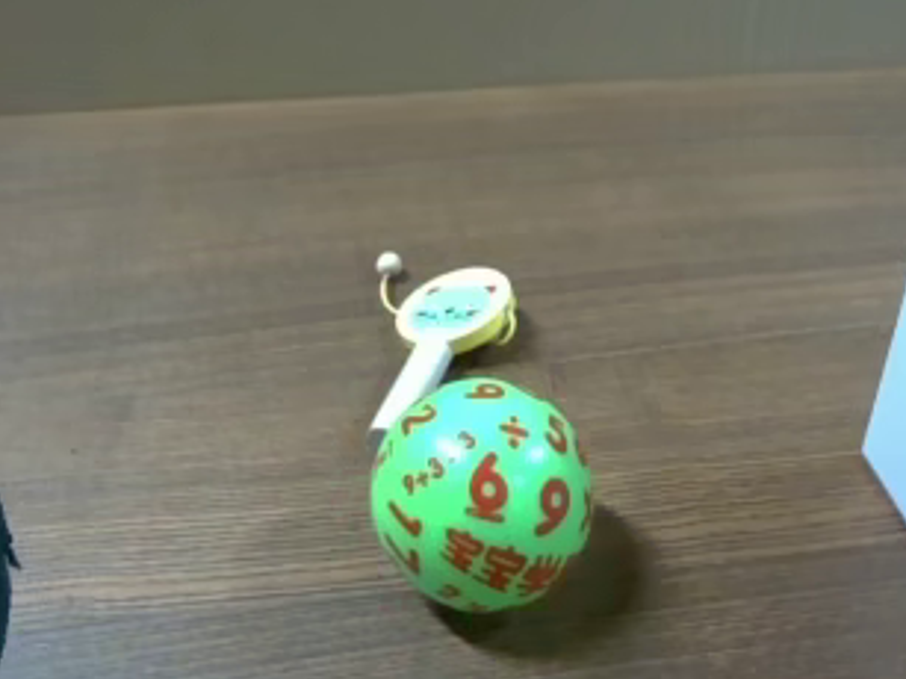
<question>I'd like to know the width of the toy at pixel (482,464). Answer in cm. Return JSON.</question>
<answer>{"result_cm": 6.2}</answer>
